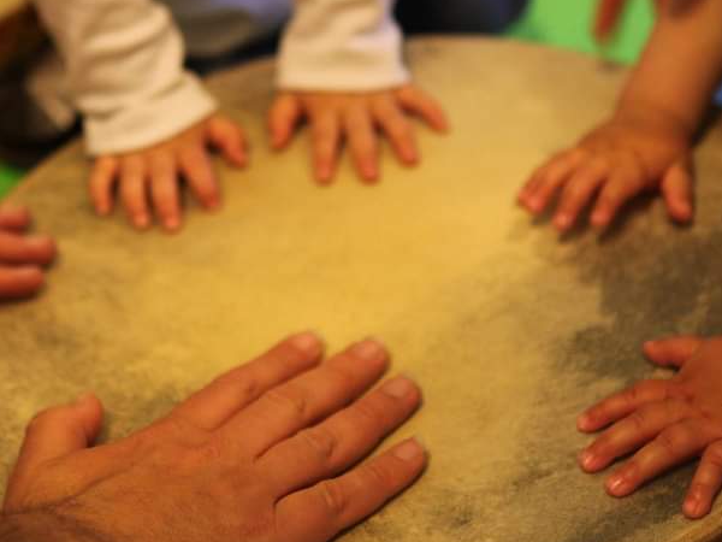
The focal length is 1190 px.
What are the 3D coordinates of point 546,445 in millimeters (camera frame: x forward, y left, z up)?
(734, -114, -107)

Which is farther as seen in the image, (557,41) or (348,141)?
(557,41)

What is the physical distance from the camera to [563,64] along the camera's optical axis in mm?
1017

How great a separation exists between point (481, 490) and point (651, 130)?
332 mm

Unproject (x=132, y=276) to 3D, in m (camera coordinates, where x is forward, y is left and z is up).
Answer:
(0.87, 0.17, 0.00)

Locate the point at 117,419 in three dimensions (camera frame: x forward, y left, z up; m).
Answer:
(0.77, 0.16, -0.10)

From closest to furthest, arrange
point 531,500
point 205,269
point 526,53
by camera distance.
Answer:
point 531,500 → point 205,269 → point 526,53

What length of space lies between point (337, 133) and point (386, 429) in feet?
1.00

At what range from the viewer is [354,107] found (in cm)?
97

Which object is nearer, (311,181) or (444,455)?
(444,455)

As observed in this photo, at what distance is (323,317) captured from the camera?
833 mm

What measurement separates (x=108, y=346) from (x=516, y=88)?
408mm

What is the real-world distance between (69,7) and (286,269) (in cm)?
35

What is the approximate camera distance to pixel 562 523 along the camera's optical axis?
68 centimetres

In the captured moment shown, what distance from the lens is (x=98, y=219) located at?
36.3 inches

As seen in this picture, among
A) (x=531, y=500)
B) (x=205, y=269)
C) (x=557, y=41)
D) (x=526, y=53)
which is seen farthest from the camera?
(x=557, y=41)

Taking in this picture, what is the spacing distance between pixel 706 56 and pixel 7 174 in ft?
2.64

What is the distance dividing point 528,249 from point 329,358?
0.17 metres

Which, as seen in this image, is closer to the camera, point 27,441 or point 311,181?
point 27,441

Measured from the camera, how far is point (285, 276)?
86cm

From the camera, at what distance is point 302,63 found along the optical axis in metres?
1.03

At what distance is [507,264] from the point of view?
85 centimetres

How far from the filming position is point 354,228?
895mm
